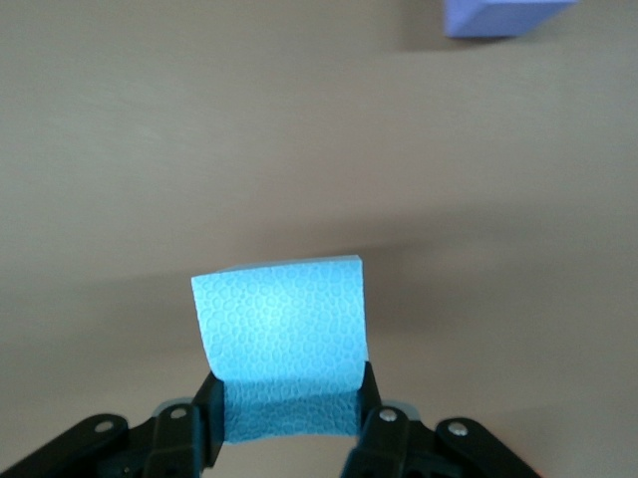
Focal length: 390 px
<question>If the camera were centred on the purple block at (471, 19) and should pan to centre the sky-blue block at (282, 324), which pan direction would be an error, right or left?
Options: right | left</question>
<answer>right</answer>
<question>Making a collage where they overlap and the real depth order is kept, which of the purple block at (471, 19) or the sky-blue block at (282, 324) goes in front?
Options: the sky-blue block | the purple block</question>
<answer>the sky-blue block</answer>
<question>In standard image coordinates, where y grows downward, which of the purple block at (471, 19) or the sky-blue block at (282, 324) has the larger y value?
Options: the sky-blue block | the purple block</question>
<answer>the sky-blue block</answer>
